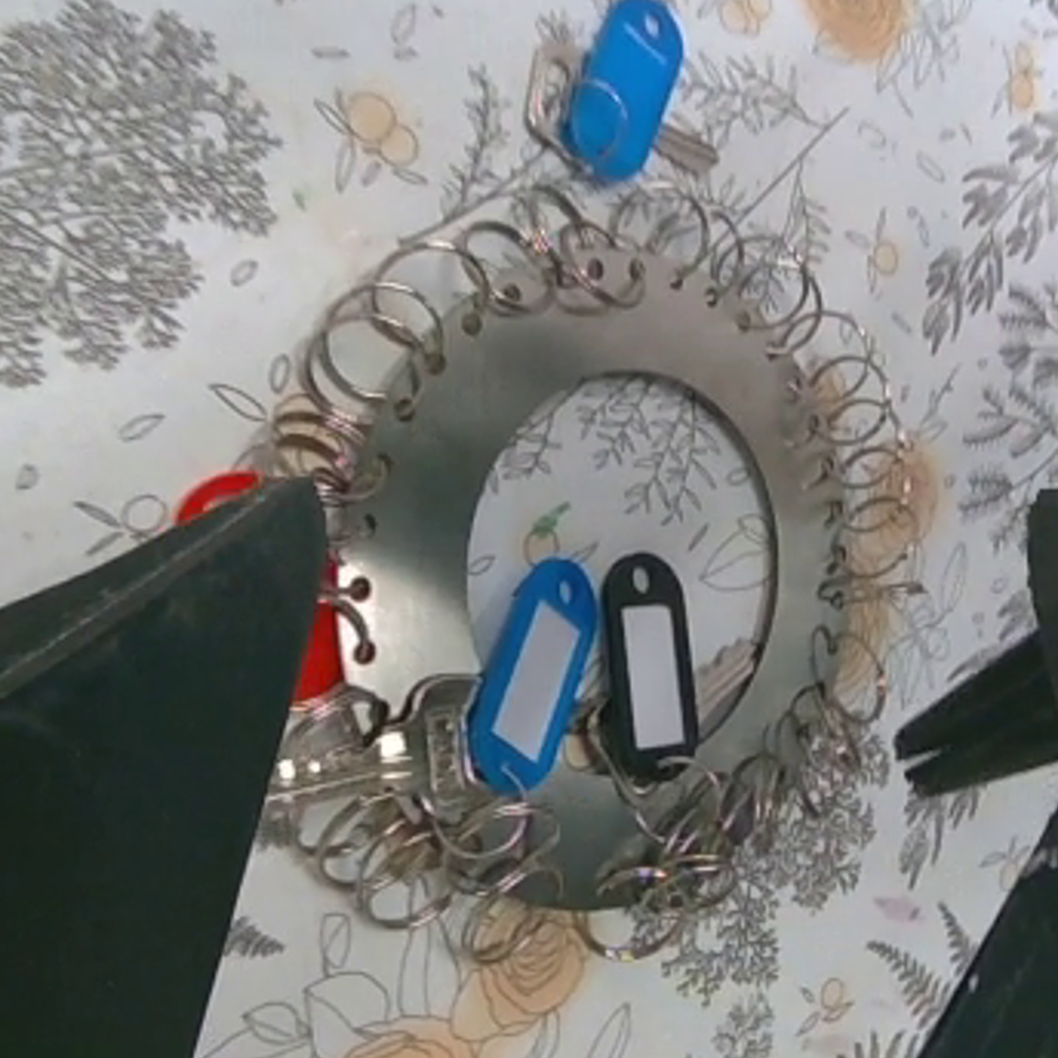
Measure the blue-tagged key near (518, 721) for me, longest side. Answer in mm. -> 47
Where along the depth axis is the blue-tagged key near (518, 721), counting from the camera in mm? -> 235
